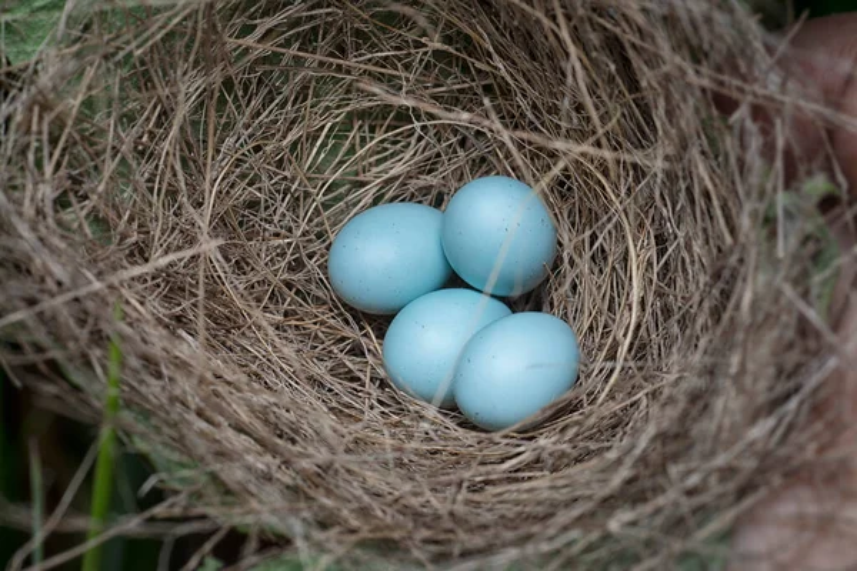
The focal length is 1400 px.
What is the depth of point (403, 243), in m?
0.22
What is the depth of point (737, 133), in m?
0.18
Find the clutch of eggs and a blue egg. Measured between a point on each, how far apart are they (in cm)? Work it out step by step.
Clutch of eggs: pixel (462, 319), depth ~ 21.4 cm
Blue egg: pixel (514, 369), depth ~ 20.1 cm
Offset in the image plane ~ 1.0 cm
Depth offset = 21.4 - 20.1 = 1.3 cm
Total distance = sqrt(offset in the image plane**2 + depth offset**2) = sqrt(1.0**2 + 1.3**2) = 1.6 cm
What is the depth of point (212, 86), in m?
0.22
